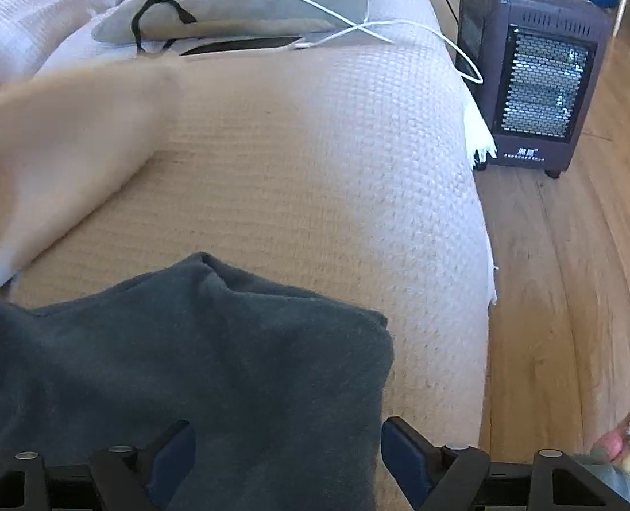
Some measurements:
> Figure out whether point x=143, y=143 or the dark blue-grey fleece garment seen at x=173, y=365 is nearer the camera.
the dark blue-grey fleece garment seen at x=173, y=365
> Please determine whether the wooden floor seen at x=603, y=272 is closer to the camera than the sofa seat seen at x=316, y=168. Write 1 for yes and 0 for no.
0
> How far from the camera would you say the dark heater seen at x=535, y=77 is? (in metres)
~0.709 m
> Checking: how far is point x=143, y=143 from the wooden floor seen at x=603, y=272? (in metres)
~0.833 m
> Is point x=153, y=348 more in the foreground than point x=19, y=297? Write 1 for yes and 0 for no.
1
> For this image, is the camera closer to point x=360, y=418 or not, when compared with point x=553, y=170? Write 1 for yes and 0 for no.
1
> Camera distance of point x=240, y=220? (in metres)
~0.273 m
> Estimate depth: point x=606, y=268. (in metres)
~0.730 m
